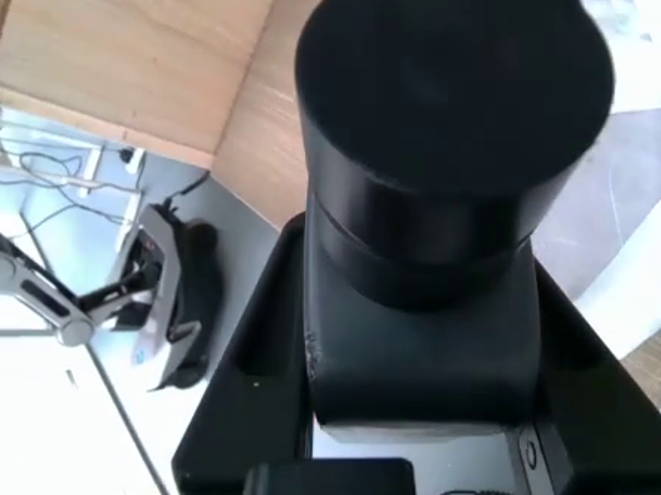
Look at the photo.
- How far is the scanner near (433,253) from me, looking through this camera (cm)? No need to be exact.
= 6
- Could you estimate how much farther the surface at (81,443) is from the camera than the dark box near (428,327) (cm)? No need to be exact.
= 196
- Work out how far the surface at (420,109) is from the camera's viewpoint. (in cm) No need to be exact.
= 5
